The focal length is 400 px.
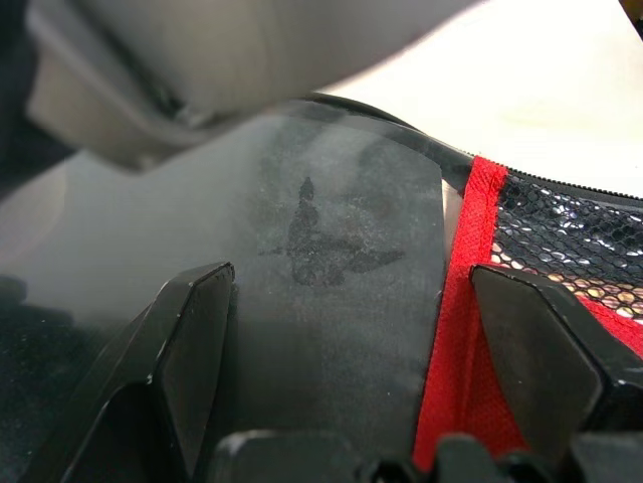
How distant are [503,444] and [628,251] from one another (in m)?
0.072

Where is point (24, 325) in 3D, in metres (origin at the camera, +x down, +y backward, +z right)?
(0.020, -0.098, -0.074)

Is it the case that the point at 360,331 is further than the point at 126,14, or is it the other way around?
the point at 360,331

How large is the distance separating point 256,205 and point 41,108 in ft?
0.233

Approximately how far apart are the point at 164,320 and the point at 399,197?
8.5cm

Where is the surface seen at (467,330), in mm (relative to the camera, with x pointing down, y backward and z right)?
(21, -98, 36)

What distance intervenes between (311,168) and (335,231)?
0.026 m

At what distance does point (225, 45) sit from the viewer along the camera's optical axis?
0.050m

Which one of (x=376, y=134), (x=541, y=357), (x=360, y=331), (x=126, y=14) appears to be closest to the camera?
(x=126, y=14)

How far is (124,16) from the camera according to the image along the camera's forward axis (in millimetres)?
48

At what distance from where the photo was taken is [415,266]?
4.46 inches

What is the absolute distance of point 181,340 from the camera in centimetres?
6.6

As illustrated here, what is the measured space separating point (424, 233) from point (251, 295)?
54 millimetres

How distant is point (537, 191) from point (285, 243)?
78 mm

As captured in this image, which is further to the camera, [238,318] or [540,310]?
[238,318]

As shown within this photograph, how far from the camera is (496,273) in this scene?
0.301ft

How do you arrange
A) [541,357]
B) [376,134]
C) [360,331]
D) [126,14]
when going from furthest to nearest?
[376,134], [360,331], [541,357], [126,14]

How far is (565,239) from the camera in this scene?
115 millimetres

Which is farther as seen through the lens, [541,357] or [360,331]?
[360,331]

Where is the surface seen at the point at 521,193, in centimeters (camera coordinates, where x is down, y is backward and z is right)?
(-1.6, -12.0, 6.1)

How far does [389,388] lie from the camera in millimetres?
93

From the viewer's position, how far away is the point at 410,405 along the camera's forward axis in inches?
3.57

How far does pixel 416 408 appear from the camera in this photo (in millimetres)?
91
